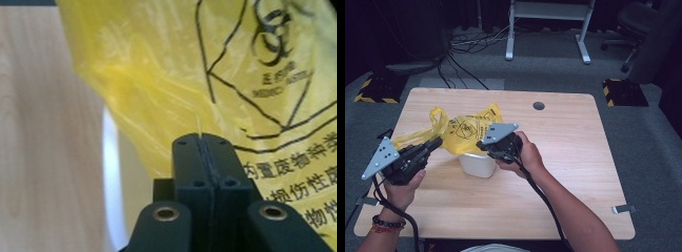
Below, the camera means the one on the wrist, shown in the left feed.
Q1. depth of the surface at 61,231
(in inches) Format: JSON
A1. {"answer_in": 9.7}

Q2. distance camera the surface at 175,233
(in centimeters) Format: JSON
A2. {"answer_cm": 6.2}

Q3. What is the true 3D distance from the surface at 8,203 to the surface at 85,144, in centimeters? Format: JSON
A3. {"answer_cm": 8.2}

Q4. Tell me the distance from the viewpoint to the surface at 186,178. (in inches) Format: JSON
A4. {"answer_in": 3.2}

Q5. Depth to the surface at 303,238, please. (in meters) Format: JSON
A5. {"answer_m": 0.060}

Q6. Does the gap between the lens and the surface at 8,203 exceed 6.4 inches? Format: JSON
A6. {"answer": true}

